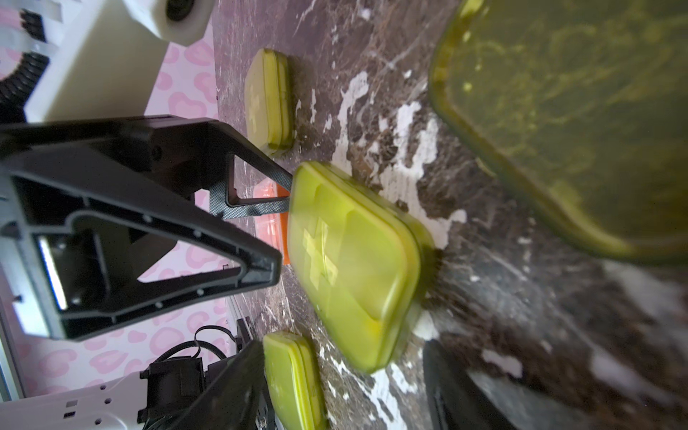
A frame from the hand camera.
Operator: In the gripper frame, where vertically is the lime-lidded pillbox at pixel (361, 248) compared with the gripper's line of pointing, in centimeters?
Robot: Shift 3.4 centimetres up to line up.
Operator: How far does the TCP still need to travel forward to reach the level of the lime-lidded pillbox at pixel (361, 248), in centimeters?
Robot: Something like 1.8 centimetres.
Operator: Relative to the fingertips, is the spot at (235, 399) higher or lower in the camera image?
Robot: In the camera image, the spot at (235, 399) appears lower than the fingertips.
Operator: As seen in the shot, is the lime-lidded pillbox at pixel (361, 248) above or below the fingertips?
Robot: The lime-lidded pillbox at pixel (361, 248) appears above the fingertips in the shot.
